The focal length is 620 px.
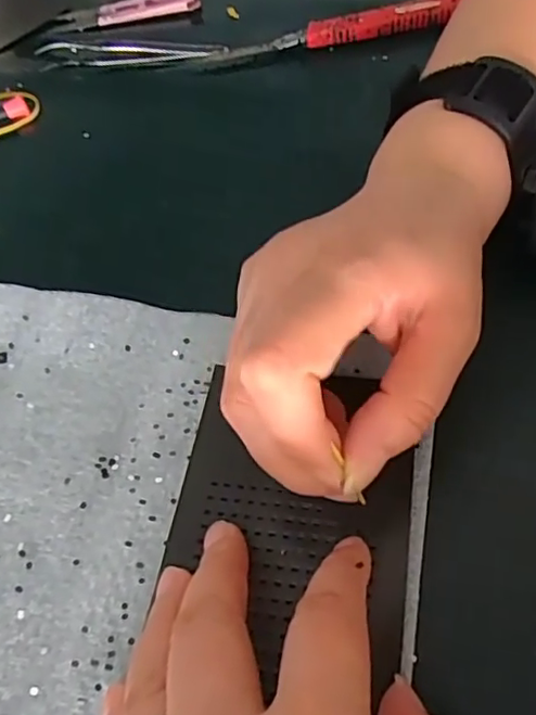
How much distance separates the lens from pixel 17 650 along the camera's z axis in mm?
211

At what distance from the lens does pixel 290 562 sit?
212mm

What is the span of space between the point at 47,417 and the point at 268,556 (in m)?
0.106

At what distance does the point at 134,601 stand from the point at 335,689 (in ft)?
0.324

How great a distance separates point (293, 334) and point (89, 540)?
4.64 inches

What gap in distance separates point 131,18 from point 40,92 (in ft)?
0.285

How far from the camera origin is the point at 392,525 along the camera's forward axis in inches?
9.30

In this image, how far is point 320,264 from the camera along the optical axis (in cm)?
17.9

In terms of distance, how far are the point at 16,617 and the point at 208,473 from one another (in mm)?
76

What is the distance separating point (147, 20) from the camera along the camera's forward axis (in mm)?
418

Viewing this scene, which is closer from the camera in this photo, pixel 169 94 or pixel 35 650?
pixel 35 650

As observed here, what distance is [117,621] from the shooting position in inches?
8.36

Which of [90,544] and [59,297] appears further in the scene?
[59,297]

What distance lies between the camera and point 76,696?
20.2 centimetres

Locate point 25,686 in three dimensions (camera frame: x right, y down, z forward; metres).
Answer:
(-0.074, 0.101, 0.205)

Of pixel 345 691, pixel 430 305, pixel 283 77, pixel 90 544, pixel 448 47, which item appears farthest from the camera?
pixel 283 77

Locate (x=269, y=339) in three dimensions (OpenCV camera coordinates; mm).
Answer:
(1, -5, 164)

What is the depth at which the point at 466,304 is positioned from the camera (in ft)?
0.643

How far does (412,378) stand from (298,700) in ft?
0.303

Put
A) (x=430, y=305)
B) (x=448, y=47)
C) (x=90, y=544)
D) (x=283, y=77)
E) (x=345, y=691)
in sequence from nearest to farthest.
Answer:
1. (x=345, y=691)
2. (x=430, y=305)
3. (x=90, y=544)
4. (x=448, y=47)
5. (x=283, y=77)

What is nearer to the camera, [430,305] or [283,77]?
[430,305]

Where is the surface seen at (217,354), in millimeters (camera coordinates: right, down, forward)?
(-20, -2, 261)

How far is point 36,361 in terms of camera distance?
0.271 m
